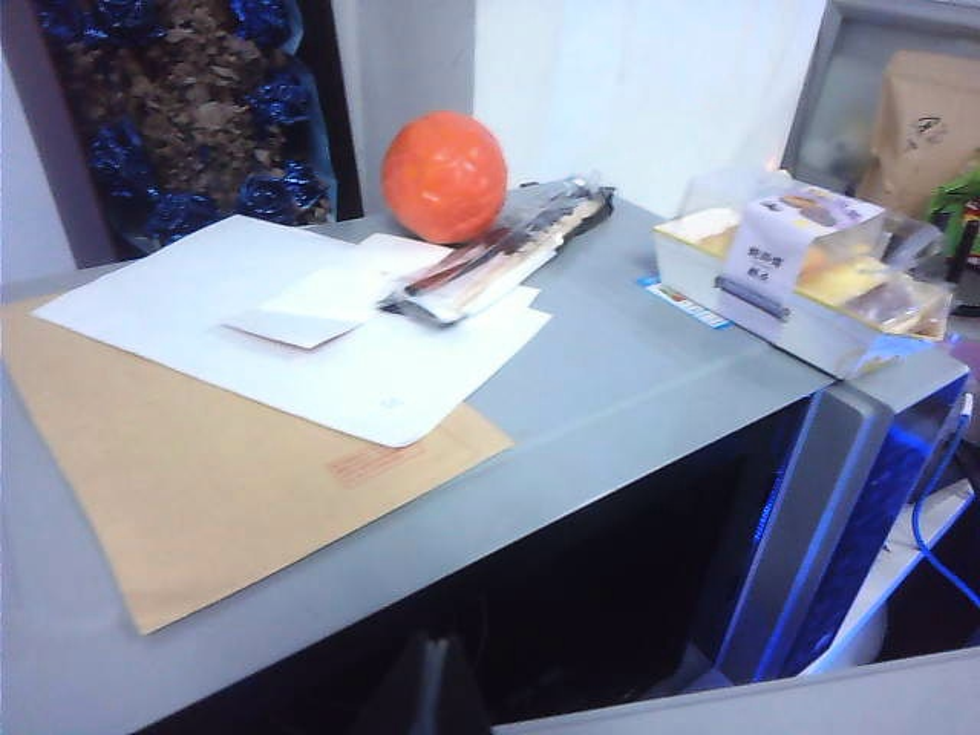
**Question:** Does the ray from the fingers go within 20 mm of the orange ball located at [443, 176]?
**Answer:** no

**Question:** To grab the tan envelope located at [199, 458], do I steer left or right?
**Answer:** left

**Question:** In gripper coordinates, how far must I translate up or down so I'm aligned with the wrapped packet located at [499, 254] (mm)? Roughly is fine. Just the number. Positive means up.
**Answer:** -56

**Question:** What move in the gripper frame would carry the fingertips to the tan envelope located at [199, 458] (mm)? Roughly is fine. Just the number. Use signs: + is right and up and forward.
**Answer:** (-104, -75, 144)

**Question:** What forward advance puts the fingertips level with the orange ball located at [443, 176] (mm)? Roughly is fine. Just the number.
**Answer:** 322

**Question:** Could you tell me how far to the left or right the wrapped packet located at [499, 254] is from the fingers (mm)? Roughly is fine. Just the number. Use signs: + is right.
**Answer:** 4

